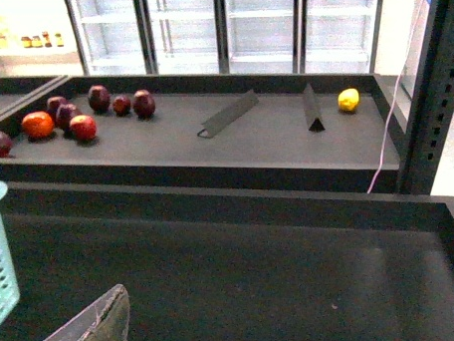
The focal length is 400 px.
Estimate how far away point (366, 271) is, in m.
0.706
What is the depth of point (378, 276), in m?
0.693
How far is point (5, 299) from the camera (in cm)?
58.4
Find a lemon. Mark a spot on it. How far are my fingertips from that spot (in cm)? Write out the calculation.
Where the fingertips would meet: at (290, 302), depth ≈ 10.0 cm
Lemon: at (348, 100), depth ≈ 132.8 cm
Ahead = object depth − fingertip depth = 132.8 − 10.0 = 122.8 cm
Right of the fingertips ≈ 29.3 cm
Down from the fingertips ≈ -40.1 cm
Distance = √(ahead² + right² + down²) = √(122.8² + 29.3² + (-40.1)²) = 132.5 cm
